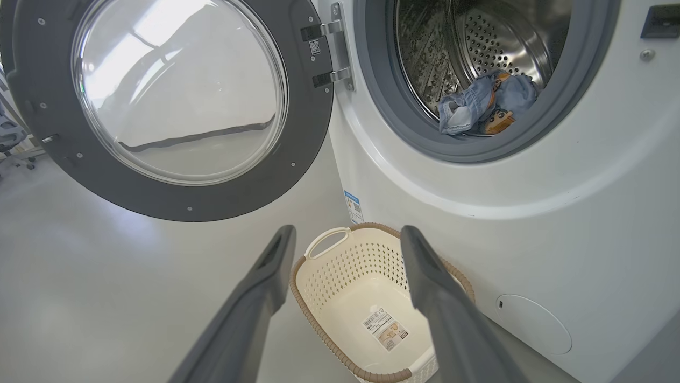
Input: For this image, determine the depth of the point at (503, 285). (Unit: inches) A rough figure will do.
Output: 15 in
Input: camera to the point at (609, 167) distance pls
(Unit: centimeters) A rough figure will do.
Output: 22 cm
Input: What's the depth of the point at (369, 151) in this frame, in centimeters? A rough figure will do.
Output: 52 cm
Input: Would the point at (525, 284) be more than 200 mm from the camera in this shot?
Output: Yes
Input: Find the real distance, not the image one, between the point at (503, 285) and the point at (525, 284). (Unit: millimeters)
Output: 38 mm
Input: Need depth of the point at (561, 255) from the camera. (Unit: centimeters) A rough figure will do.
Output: 29 cm
